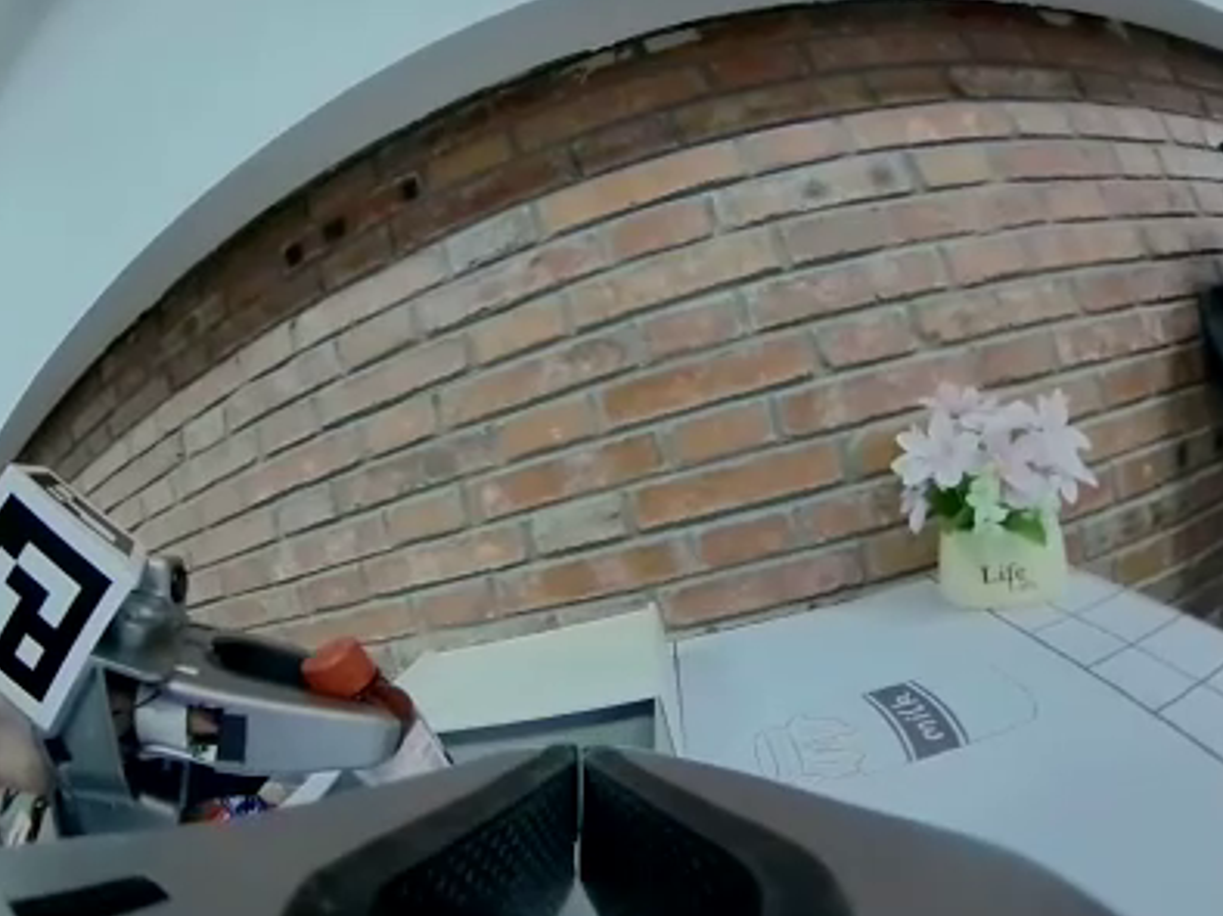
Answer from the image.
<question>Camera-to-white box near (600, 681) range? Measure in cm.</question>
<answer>about 32.6 cm</answer>
